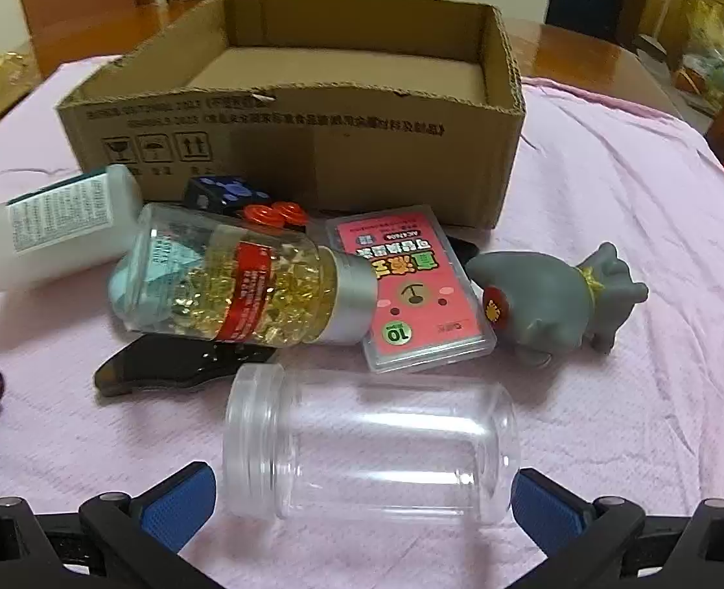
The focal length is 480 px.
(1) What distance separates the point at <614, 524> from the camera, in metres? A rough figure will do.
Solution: about 0.07 m
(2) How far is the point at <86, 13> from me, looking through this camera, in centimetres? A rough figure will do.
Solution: about 149 cm
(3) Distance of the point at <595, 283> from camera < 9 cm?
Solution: no
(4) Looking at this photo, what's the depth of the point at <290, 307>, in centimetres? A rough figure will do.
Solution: about 17 cm
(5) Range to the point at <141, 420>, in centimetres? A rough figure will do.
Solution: about 19 cm
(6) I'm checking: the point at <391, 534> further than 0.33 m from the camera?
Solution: no
